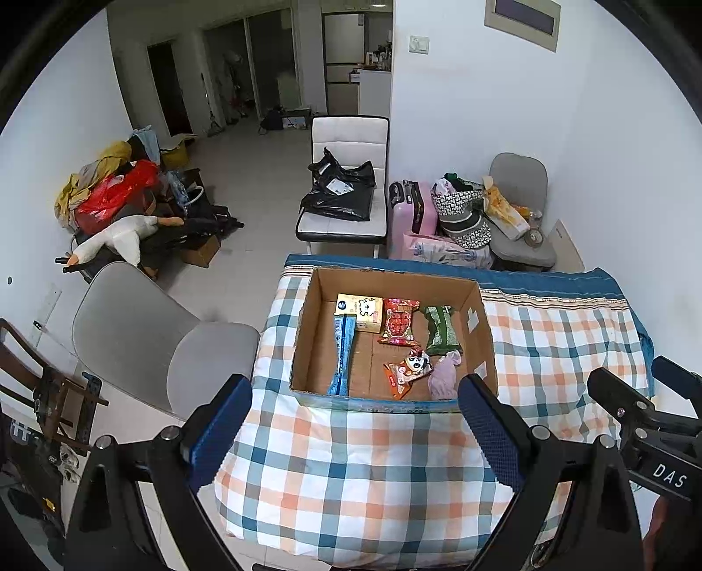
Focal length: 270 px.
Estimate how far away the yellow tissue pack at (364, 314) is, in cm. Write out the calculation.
Actual span ≈ 9.3 cm
Edges: (335, 311), (381, 316)
Span in pixels = √((381 - 335)² + (316 - 311)²) = 46 px
Distance = focal length · actual span / span in pixels = 270 · 9.3 / 46 = 54.6 cm
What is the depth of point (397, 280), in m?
0.533
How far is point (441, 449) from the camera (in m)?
0.411
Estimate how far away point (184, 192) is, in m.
1.642
